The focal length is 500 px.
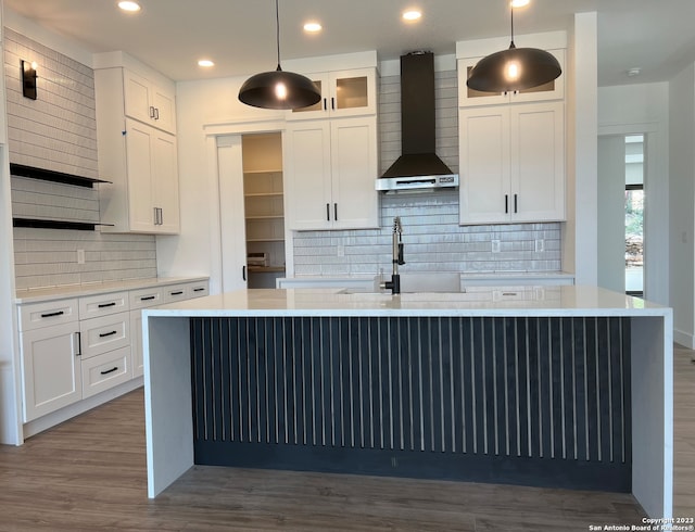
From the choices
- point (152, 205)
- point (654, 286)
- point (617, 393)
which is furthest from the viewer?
point (654, 286)

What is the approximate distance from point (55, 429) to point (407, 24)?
13.3 ft

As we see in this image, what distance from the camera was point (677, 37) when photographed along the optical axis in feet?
14.9

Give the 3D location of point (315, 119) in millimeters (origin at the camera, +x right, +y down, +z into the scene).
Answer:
(-306, -1396, 4824)

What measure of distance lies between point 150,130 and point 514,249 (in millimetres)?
3703

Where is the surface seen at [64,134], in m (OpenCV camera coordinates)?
(-2.36, -1.10, 4.21)

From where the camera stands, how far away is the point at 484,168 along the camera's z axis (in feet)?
14.9

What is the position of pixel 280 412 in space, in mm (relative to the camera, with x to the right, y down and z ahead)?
(-349, 763, 2637)

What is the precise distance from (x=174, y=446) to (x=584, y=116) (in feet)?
12.7

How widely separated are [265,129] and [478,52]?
219cm

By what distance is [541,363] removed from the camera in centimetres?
236

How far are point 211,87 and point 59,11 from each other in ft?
5.73

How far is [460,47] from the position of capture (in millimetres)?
4539

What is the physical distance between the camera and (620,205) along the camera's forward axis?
6816mm

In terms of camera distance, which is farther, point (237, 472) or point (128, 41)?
point (128, 41)

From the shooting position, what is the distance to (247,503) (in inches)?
92.0

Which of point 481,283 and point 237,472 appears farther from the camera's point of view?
point 481,283

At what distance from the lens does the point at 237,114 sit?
5.28m

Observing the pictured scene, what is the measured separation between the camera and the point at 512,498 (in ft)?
7.58

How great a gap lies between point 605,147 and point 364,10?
4.50 meters

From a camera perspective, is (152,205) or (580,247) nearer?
(580,247)

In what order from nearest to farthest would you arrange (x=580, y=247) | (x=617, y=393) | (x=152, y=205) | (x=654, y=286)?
(x=617, y=393) → (x=580, y=247) → (x=152, y=205) → (x=654, y=286)

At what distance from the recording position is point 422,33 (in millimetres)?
4316
